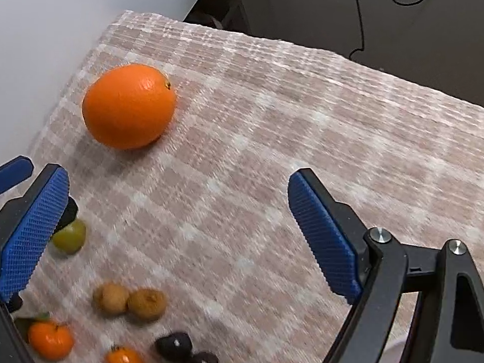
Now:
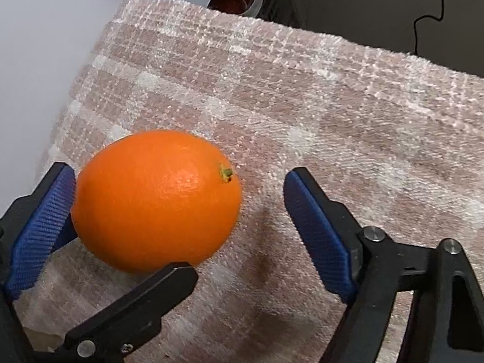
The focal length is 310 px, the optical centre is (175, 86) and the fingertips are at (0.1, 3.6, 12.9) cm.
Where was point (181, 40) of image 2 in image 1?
[154, 35]
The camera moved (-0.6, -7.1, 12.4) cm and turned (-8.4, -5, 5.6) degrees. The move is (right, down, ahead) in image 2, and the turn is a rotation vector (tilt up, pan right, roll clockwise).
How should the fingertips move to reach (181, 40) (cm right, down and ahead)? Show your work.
In image 1: (154, 35)
Lens distortion: small
Without the rotation = (154, 35) rotated by (8.4, 5, -5.6) degrees = (174, -12)
Disparity in y = -12 - 40 = -52 px
Pixels from centre = -12 - 86 = -98 px
Depth = (focal length · move down - pixels from centre · move ahead) / disparity = (310 · (-7.1) - (-98) · 12.4) / (-52) = (-2201 - (-1215.2)) / (-52) = -985.8 / (-52) = 19.0 cm
Right of the camera = (x - centre x) · depth / focal length = (181 - 175) · 19.0 / 310 = 0.4 cm
Down from the camera = (y - centre y) · depth / focal length = (40 - 86) · 19.0 / 310 = -2.8 cm
Offset = (right, down, depth) - fingertips = (0.4, -2.8, 19.0) - (0.1, 3.6, 12.9) = (0.3, -6.4, 6.1) cm
Would closing now pinch that exact spot? no
